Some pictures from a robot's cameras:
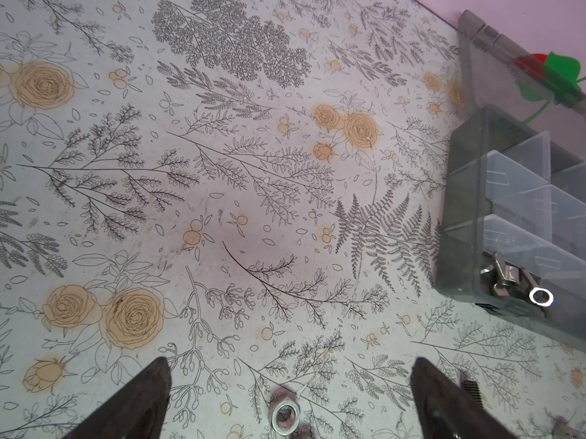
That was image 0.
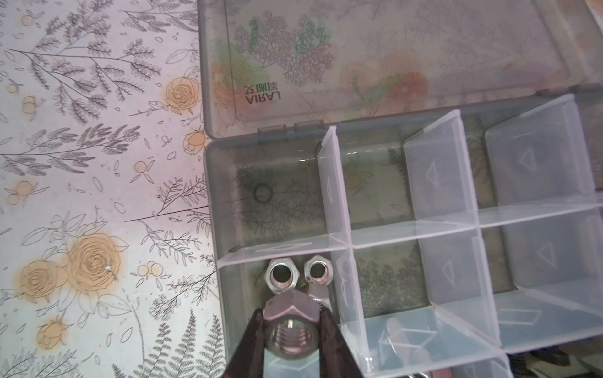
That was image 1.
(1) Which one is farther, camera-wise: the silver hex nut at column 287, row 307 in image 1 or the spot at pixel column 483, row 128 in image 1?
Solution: The spot at pixel column 483, row 128 in image 1.
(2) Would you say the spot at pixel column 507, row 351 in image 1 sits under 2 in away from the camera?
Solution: No.
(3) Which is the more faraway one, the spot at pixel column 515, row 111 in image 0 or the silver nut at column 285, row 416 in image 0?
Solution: The spot at pixel column 515, row 111 in image 0.
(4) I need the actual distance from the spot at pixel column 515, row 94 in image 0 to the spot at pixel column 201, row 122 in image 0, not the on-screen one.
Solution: 17.7 in.
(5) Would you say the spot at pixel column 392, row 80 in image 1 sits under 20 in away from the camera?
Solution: Yes.
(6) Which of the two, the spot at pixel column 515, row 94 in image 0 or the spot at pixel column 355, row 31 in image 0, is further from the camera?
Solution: The spot at pixel column 515, row 94 in image 0.
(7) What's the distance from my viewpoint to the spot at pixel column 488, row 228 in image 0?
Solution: 9.1 in.
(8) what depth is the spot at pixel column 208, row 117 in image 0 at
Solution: 9.0 in.
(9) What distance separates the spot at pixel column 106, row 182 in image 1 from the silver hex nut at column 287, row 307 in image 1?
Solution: 7.0 in.
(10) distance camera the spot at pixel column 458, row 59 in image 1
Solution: 7.4 in.
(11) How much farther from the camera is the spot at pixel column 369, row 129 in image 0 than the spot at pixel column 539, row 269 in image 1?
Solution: 5.0 in.
